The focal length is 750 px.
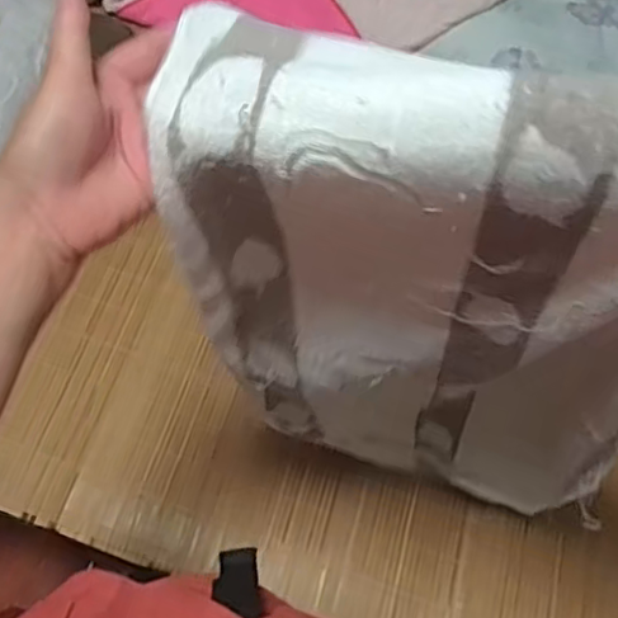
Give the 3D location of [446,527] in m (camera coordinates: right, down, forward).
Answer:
(0.152, 0.242, 0.902)

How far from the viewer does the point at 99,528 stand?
2.796 ft

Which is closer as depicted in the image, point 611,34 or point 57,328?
point 57,328

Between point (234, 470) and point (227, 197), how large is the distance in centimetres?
58.8

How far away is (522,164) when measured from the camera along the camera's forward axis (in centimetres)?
29.9

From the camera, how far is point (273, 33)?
14.65 inches

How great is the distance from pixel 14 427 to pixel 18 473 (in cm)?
5.5

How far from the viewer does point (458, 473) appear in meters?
0.841

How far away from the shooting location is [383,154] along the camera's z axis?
1.032 feet

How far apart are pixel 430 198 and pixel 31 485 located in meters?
0.699

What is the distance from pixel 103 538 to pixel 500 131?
0.710m

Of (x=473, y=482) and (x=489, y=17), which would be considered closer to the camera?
(x=473, y=482)

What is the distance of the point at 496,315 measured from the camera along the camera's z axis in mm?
426

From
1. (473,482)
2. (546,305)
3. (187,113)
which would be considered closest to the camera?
(187,113)

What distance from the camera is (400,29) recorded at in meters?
1.040

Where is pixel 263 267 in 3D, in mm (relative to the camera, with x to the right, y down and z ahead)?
(-27, -25, 440)

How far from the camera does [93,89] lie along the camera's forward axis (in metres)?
0.350

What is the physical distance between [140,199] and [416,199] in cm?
14.1

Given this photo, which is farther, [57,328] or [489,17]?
[489,17]

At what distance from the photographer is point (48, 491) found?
86.2cm

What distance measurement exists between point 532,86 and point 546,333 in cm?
15.9

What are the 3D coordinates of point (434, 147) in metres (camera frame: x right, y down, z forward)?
(0.051, -0.067, 0.307)

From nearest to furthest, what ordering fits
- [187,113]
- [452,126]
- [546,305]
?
[452,126] → [187,113] → [546,305]
